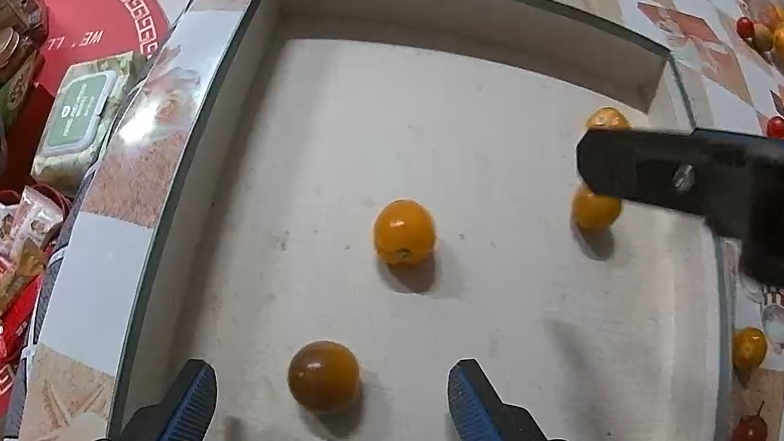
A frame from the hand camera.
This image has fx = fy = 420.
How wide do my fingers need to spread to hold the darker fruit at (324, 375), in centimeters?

2.2 cm.

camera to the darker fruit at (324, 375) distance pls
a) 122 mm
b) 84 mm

a

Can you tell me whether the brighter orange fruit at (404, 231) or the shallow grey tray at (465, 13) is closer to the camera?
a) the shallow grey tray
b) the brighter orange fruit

b

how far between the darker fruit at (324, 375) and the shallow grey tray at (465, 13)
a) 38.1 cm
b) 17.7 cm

b

